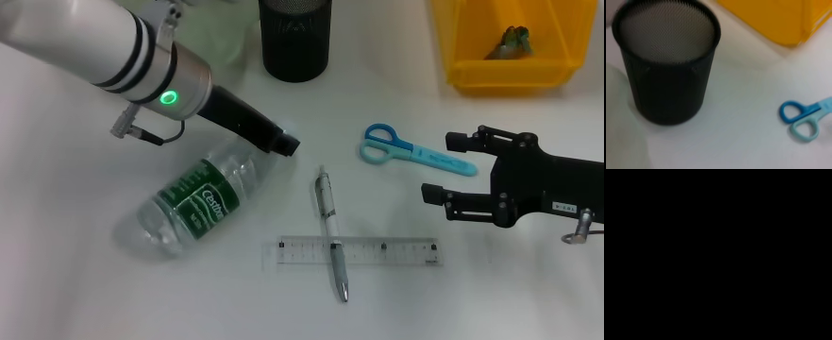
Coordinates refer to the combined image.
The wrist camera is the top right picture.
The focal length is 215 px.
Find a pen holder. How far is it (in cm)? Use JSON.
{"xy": [666, 67], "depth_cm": 15.2}
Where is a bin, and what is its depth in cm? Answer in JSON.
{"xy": [772, 17], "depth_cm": 30.3}
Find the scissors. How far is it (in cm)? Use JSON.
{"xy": [803, 118], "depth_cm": 26.5}
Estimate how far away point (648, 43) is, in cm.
20.5
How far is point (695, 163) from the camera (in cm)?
21.7
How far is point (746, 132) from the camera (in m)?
0.246
